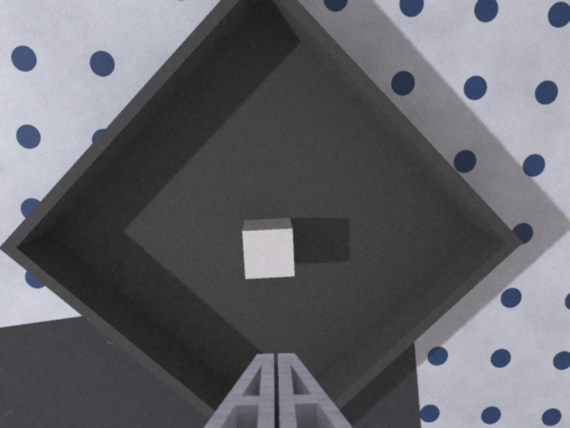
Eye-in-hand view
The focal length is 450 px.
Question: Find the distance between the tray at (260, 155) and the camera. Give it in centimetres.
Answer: 25.6 centimetres

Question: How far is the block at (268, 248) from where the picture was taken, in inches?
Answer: 9.5 inches

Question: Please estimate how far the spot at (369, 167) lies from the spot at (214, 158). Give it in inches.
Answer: 3.5 inches

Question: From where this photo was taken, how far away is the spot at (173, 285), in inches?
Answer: 10.7 inches

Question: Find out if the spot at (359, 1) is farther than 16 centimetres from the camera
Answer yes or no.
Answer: yes

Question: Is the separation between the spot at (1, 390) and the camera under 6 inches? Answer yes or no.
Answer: no

